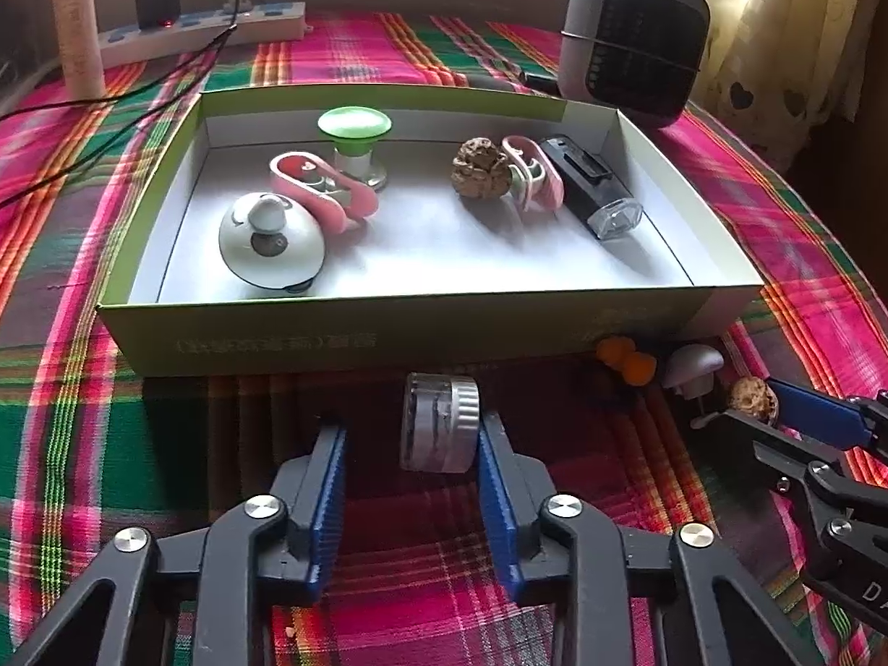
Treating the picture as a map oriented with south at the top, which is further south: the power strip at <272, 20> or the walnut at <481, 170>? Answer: the power strip
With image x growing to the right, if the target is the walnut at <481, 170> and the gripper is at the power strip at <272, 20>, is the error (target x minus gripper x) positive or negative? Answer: positive
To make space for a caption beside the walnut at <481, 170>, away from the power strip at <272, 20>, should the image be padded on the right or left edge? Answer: right
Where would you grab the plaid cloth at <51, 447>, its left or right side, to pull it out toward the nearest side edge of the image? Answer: left
